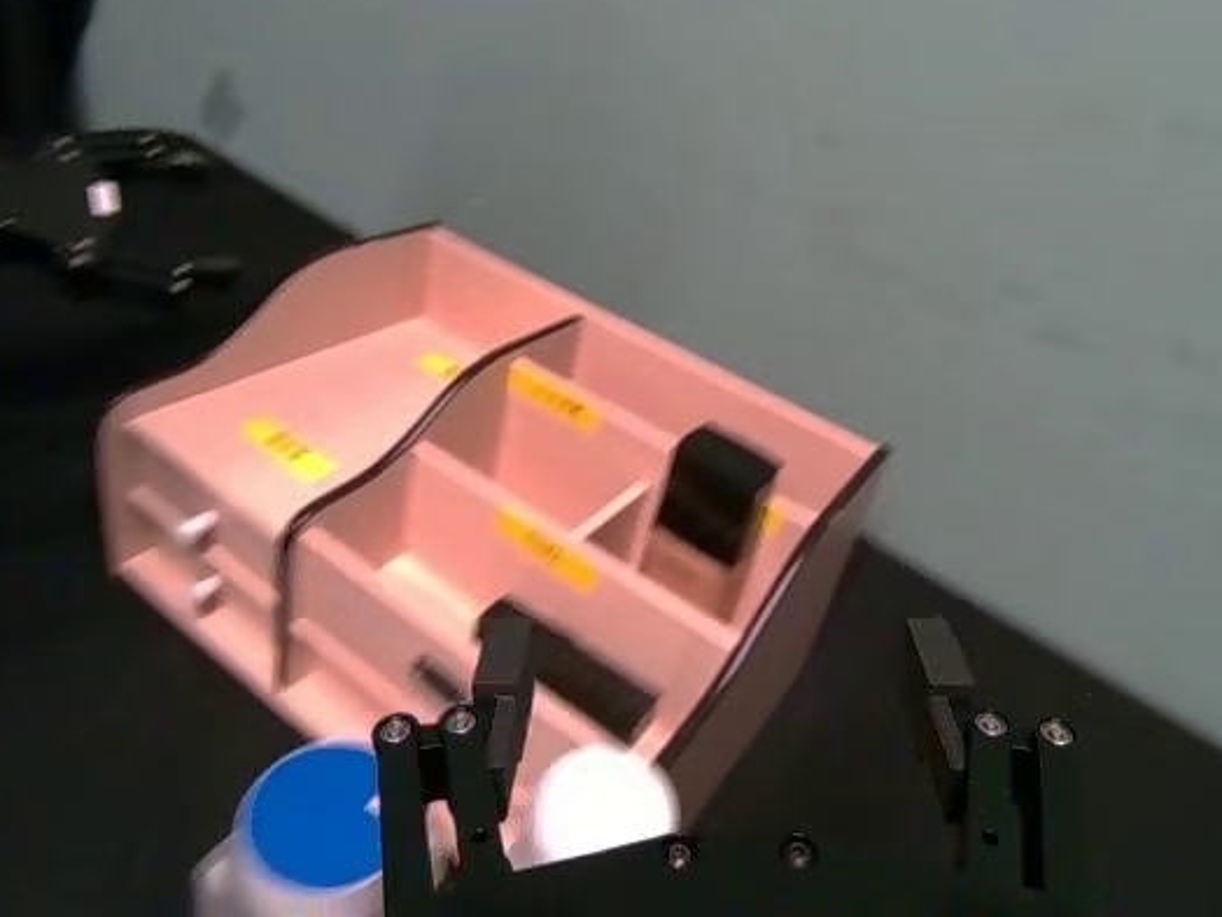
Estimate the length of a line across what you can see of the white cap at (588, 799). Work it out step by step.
True span ≈ 3.4 cm
Endpoints: (529, 814), (667, 780)
Apparent span = √((667 − 529)² + (814 − 780)²) = 142 px
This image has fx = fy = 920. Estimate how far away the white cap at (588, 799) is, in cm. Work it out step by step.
Depth = focal length × true span / apparent span = 920 × 3.4 / 142 = 22.0 cm
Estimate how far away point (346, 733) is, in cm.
37.2
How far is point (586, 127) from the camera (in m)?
0.633
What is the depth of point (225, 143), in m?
0.886
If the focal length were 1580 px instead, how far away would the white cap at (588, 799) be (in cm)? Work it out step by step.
Depth = focal length × true span / apparent span = 1580 × 3.4 / 142 = 37.8 cm
